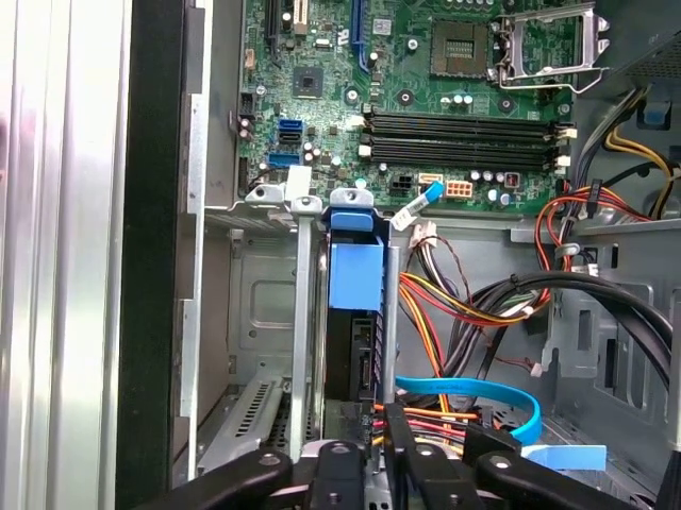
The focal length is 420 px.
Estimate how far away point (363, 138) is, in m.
0.29
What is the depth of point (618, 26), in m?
0.28
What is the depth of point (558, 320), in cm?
27.4
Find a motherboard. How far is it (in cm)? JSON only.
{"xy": [375, 95], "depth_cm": 31.0}
